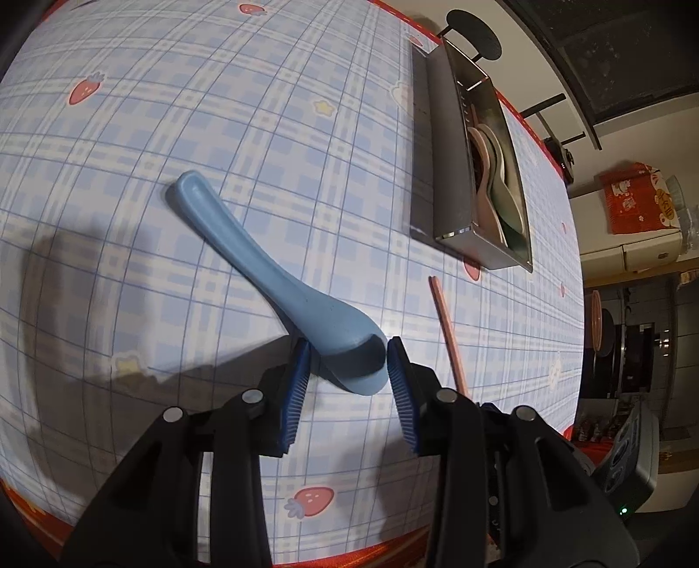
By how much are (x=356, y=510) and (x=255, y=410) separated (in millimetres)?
129

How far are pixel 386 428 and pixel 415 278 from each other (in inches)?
3.88

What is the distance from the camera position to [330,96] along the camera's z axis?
6.36 inches

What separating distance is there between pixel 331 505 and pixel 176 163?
211mm

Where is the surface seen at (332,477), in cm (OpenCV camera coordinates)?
(-1.0, 11.4, 12.5)

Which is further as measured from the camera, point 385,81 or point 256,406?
point 385,81

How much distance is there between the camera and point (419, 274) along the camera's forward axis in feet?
0.579

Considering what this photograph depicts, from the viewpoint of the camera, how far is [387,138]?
18.2 cm

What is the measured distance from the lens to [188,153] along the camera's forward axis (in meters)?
0.110

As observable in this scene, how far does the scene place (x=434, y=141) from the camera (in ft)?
0.680

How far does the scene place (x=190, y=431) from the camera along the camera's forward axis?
0.197ft

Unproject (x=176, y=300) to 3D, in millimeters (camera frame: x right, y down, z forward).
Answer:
(-78, 9, 103)

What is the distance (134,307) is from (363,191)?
14.4 cm

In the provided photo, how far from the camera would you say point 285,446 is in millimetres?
65

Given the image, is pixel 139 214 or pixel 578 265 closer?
pixel 139 214

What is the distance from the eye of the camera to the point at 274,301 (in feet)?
0.405

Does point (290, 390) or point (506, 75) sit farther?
point (506, 75)
